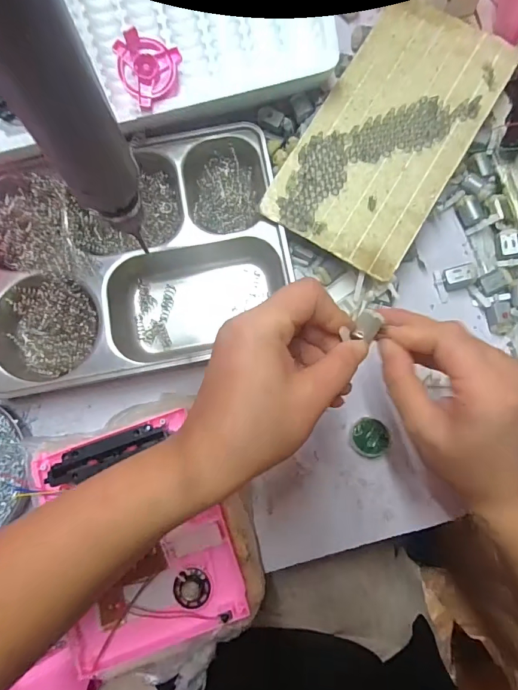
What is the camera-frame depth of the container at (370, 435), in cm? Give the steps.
Opposite edges: (370, 417), (370, 459)
Physical size across the view ≈ 3.6 cm
Size in the image = 459 - 417 = 42 px
Focal length ≈ 410 px
Distance = focal length * physical size / size in the image = 410 * 3.6 / 42 = 35.1 cm
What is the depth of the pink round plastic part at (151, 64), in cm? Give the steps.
Opposite edges: (146, 37), (146, 112)
Physical size across the view ≈ 6.3 cm
Size in the image = 112 - 37 = 75 px
Distance = focal length * physical size / size in the image = 410 * 6.3 / 75 = 34.4 cm
